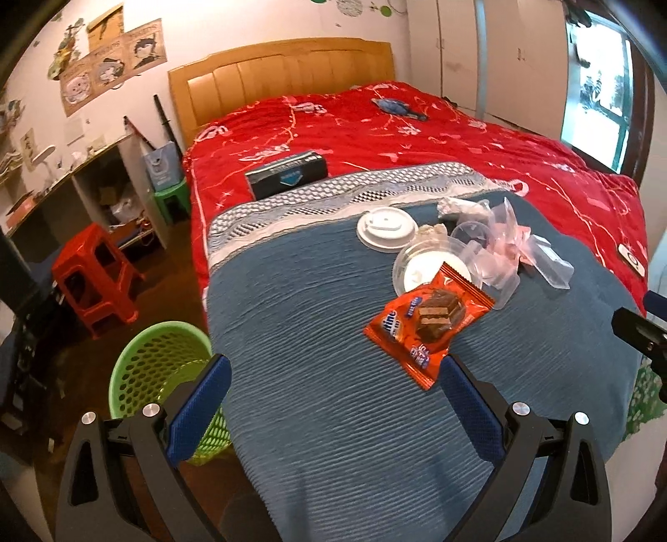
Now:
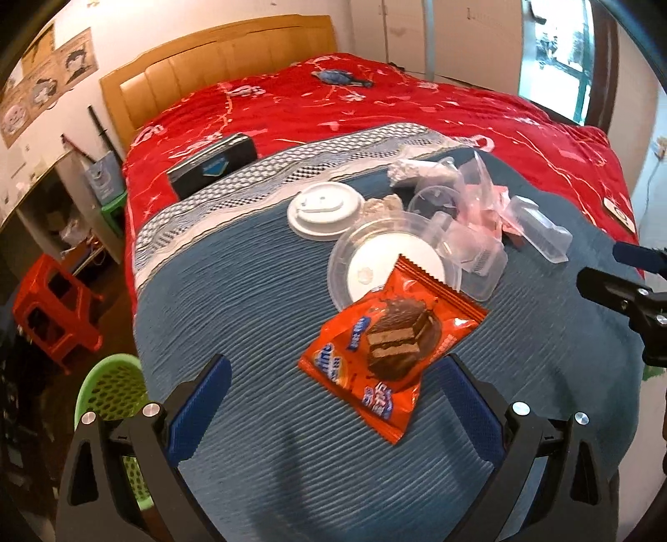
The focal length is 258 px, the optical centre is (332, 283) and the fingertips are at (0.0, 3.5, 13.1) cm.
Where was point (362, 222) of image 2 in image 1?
[416, 240]
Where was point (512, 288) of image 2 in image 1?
[520, 303]
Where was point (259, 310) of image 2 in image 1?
[333, 293]
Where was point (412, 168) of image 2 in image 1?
[457, 205]
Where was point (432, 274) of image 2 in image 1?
[463, 276]
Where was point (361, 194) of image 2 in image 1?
[415, 221]
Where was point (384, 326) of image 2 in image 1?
[430, 304]
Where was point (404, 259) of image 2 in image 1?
[446, 265]
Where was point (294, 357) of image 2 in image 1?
[360, 327]
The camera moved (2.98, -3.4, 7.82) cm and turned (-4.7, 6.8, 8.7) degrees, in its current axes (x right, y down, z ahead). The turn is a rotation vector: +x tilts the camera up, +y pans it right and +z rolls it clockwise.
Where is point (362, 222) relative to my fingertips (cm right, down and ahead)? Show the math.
In image 1: (416, 240)
Lens distortion: too large to triangulate
Depth ≈ 21.7 cm
Right of the camera ≈ 2.6 cm
Down from the camera ≈ -5.3 cm
Offset = (right, down, depth) − fingertips = (2.6, -5.3, 21.7) − (0.0, 3.5, 13.1) = (2.6, -8.8, 8.6) cm
Between the fingers? no
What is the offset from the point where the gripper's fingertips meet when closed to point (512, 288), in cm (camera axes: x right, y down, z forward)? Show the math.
In image 1: (520, 303)
Lens distortion: too large to triangulate
Depth ≈ 19.5 cm
Right of the camera ≈ 16.5 cm
Down from the camera ≈ 0.4 cm
Offset = (right, down, depth) − fingertips = (16.5, 0.4, 19.5) − (0.0, 3.5, 13.1) = (16.5, -3.1, 6.4) cm
Between the fingers? no
